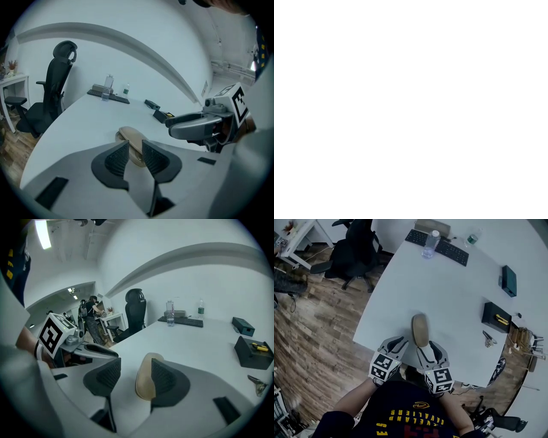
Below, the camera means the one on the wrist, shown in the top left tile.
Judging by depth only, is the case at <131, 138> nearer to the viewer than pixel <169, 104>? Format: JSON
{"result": true}
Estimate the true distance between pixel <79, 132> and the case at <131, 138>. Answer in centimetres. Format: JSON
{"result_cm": 18.8}
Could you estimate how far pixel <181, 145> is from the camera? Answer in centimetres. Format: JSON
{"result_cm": 34.2}
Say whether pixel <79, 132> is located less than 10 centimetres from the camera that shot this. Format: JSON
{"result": false}
